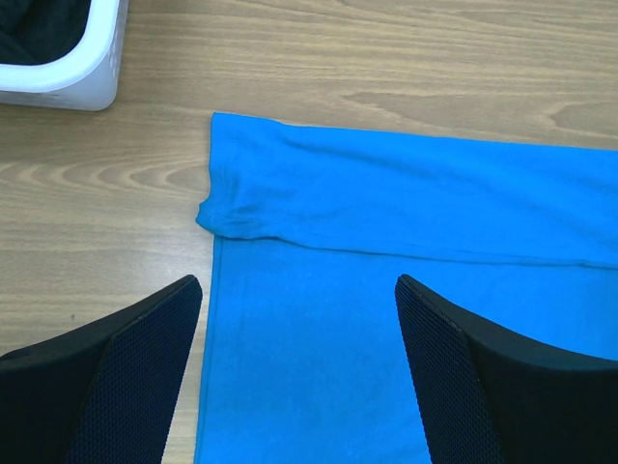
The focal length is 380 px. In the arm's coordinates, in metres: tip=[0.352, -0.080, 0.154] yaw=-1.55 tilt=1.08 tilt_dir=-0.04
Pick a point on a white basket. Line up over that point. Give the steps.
White basket: pixel (80, 76)
Spot straight below the gripper: (283, 293)
Offset right in the picture ≈ -0.109 m
Offset up in the picture ≈ 0.105 m
Picture right, in the arm's axes = (cos(yaw), sin(yaw)) = (cos(-1.55), sin(-1.55)) = (0.021, -1.000)
Picture up, in the arm's axes = (-sin(yaw), cos(yaw)) = (1.000, 0.021)
Move = offset right × picture right + offset up × picture up = -0.109 × (0.021, -1.000) + 0.105 × (1.000, 0.021) = (0.103, 0.111) m
Goal = tip + move = (0.352, -0.080) + (0.103, 0.111) = (0.455, 0.031) m
Length of the move = √(0.103² + 0.111²) = 0.151 m
Already lined up (within 0.02 m)? 0.151 ≥ 0.02, so no
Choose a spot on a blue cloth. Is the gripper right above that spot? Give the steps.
Blue cloth: pixel (319, 215)
Spot straight below the gripper: (283, 293)
Offset right in the picture ≈ 0.027 m
Offset up in the picture ≈ 0.061 m
Picture right, in the arm's axes = (cos(yaw), sin(yaw)) = (cos(-1.55), sin(-1.55)) = (0.021, -1.000)
Picture up, in the arm's axes = (-sin(yaw), cos(yaw)) = (1.000, 0.021)
Move = offset right × picture right + offset up × picture up = 0.027 × (0.021, -1.000) + 0.061 × (1.000, 0.021) = (0.062, -0.026) m
Goal = tip + move = (0.352, -0.080) + (0.062, -0.026) = (0.414, -0.106) m
Length of the move = √(0.062² + (-0.026)²) = 0.067 m
Lined up (within 0.02 m)? 0.067 ≥ 0.02, so no
